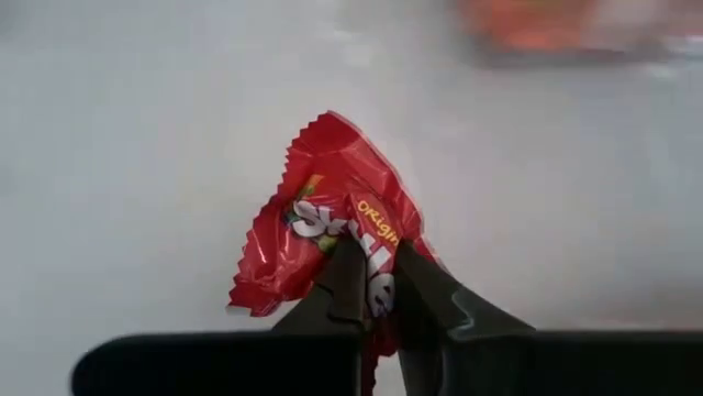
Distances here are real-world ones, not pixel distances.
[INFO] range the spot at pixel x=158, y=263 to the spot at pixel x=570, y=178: 10 in
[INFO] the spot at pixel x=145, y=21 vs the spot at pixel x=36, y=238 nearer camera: the spot at pixel x=36, y=238
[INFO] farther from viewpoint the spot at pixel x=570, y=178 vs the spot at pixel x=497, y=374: the spot at pixel x=570, y=178
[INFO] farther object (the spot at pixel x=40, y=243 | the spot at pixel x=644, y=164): the spot at pixel x=644, y=164
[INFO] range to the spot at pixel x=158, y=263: 7 in
